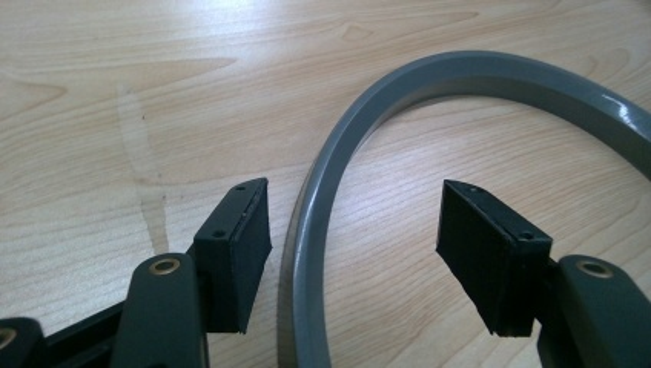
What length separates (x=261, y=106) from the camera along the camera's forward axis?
0.510ft

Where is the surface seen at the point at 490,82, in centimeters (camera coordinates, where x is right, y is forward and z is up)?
(9.4, 18.7, 5.8)

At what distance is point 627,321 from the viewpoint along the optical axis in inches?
2.07

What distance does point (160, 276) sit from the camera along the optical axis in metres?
0.065

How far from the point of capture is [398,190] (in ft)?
0.504

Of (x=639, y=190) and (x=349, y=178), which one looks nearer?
(x=349, y=178)

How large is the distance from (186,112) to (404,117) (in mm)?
106

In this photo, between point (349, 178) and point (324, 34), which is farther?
point (324, 34)

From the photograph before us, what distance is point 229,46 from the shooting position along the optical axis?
0.545ft

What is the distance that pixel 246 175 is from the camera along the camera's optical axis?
0.458 ft

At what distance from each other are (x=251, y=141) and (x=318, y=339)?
88 millimetres

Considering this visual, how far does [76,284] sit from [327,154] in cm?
9.6

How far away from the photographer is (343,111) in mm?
166

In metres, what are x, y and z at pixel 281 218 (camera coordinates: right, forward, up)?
(-0.017, 0.135, -0.014)

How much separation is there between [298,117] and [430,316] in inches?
4.09

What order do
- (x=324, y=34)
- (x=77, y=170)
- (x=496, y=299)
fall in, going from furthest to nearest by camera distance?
1. (x=324, y=34)
2. (x=77, y=170)
3. (x=496, y=299)

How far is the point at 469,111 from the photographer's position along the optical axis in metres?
0.187

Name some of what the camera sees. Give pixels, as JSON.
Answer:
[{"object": "grey ring", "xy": [323, 200]}]
